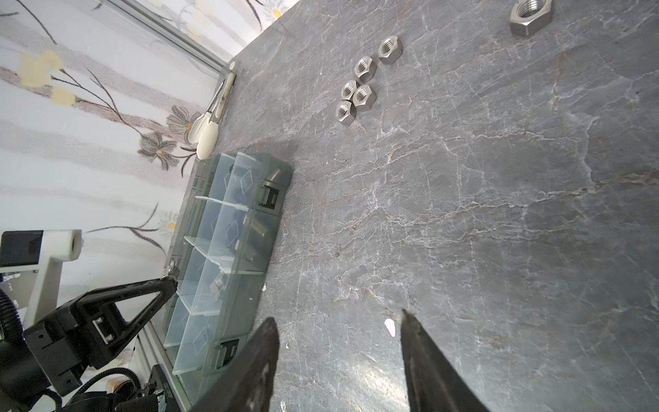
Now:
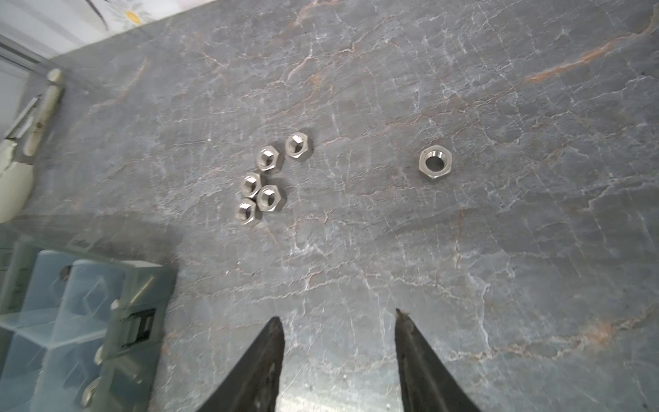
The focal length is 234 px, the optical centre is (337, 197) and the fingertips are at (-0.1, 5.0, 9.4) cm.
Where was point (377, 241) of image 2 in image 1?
[459, 108]
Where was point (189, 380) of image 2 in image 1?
[296, 241]
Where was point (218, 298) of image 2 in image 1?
[319, 183]
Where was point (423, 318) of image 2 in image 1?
[505, 166]
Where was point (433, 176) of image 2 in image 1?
[526, 22]
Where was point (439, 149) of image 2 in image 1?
out of view
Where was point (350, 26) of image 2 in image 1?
out of view
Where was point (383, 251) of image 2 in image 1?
[465, 115]
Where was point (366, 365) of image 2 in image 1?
[439, 216]
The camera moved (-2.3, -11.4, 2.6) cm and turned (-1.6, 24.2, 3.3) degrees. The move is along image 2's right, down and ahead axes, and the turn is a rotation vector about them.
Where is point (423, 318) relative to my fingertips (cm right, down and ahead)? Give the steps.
Same point in image 1: (505, 166)
Lens distortion: small
Without the rotation = (505, 166) rotated by (1.6, -24.2, -3.3) degrees = (383, 160)
Parallax in y = 160 − 318 = -158 px
Pixels from centre = 160 − 197 = -37 px
Depth = (focal length × move down − pixels from centre × move ahead) / parallax = (234 × (-11.4) − (-37) × 2.6) / (-158) = (-2667.6 − (-96.2)) / (-158) = -2571.4 / (-158) = 16.3 cm
Right of the camera ≈ 6.0 cm
Down from the camera ≈ 7.9 cm
Offset = (right, down, depth) − fingertips = (6.0, 7.9, 16.3) − (-0.1, 5.0, 9.4) = (6.1, 2.9, 6.9) cm
If I closed now, would that point be between the fingertips? no
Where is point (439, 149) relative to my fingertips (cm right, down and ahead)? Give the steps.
Same point in image 1: out of view, so can't triangulate
Depth ≈ 18.0 cm
Right of the camera ≈ 7.9 cm
Down from the camera ≈ -3.4 cm
Offset = (right, down, depth) − fingertips = (7.9, -3.4, 18.0) − (-0.1, 5.0, 9.4) = (8.0, -8.4, 8.6) cm
If I closed now, would that point be between the fingertips? no
